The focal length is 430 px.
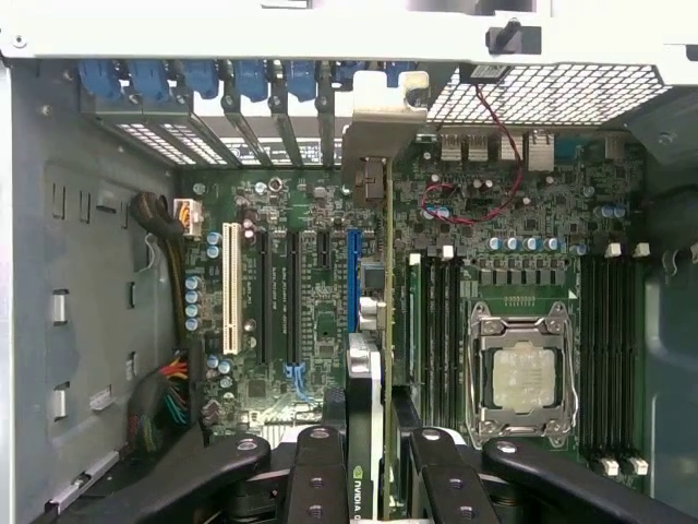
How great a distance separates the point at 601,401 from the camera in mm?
296

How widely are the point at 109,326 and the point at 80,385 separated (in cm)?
3.4

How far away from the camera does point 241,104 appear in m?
0.185

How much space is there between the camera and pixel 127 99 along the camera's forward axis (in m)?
0.181

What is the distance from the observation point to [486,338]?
0.293 meters

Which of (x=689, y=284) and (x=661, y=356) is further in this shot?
(x=661, y=356)

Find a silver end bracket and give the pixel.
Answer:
[370, 164]

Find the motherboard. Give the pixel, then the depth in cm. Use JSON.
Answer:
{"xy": [316, 328], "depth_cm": 29.4}

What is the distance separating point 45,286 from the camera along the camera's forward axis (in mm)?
163

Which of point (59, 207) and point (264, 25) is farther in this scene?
point (59, 207)

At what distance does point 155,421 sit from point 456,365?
191 mm

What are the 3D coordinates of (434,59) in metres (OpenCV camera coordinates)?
(0.029, -0.071, 0.145)

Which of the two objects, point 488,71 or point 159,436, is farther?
point 159,436

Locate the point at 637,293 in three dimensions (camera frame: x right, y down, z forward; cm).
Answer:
(20.5, 1.8, 30.1)

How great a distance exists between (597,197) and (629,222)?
0.029m

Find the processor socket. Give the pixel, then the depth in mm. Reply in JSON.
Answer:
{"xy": [521, 377], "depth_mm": 292}

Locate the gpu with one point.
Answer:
(389, 286)

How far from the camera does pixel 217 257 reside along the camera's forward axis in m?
0.289

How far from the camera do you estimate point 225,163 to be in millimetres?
277

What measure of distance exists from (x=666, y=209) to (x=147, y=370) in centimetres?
34.5

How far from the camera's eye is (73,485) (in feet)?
0.585
